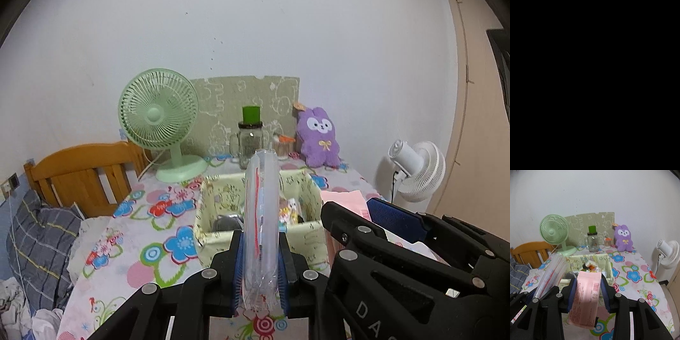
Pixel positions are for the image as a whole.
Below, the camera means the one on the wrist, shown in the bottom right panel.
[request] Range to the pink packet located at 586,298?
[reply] Somewhere near 10.1 cm.
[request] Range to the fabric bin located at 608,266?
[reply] Somewhere near 28.8 cm.
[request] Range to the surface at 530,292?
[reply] Somewhere near 8.5 cm.
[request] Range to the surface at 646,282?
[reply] Somewhere near 29.7 cm.
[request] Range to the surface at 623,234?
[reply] Somewhere near 55.2 cm.
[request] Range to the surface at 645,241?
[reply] Somewhere near 66.2 cm.
